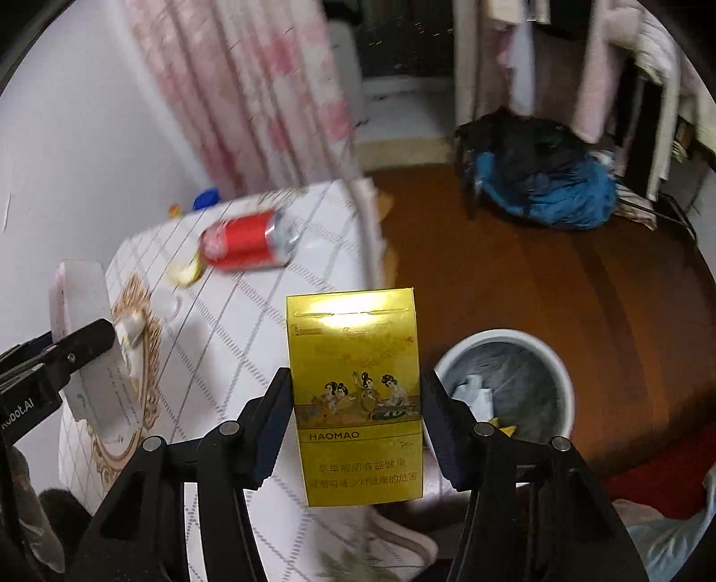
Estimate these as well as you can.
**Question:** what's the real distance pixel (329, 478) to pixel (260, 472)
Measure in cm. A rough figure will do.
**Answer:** 5

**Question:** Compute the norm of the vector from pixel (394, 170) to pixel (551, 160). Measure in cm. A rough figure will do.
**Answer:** 65

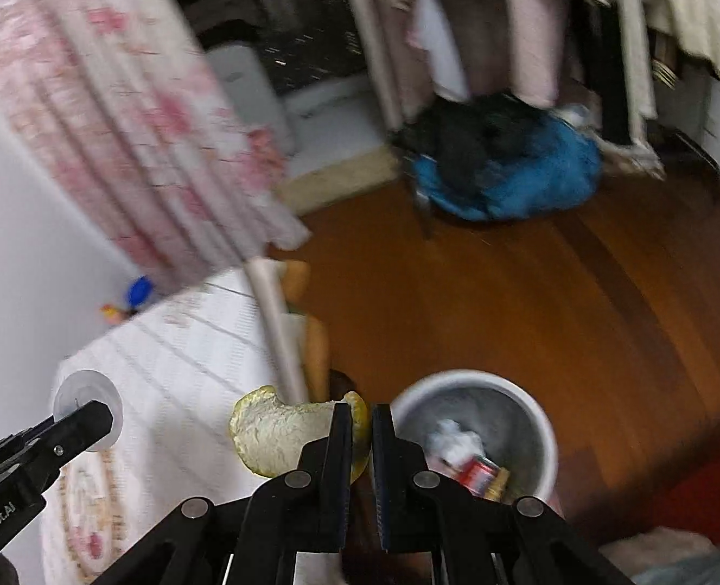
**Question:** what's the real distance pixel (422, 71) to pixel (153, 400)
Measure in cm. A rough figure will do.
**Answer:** 105

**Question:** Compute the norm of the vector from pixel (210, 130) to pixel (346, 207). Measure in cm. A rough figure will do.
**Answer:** 56

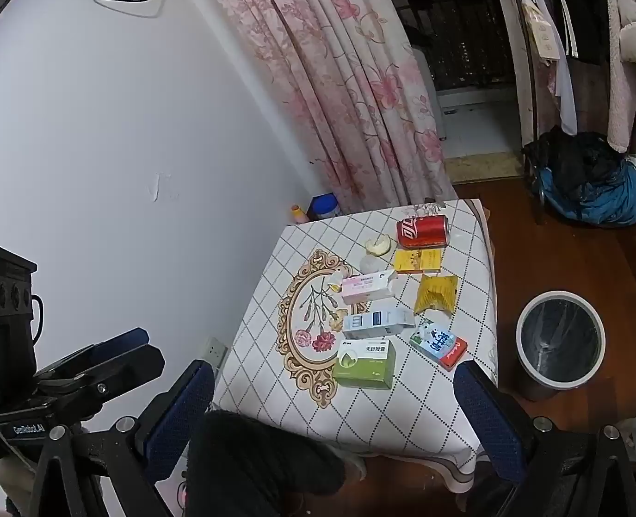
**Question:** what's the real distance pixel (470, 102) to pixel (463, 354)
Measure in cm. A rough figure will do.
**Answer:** 254

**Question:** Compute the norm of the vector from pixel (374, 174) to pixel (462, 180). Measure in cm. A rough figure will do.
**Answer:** 54

